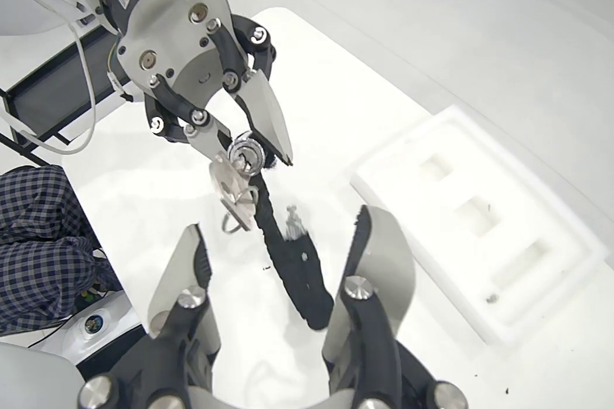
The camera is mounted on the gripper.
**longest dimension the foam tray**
approx. 31.0 centimeters

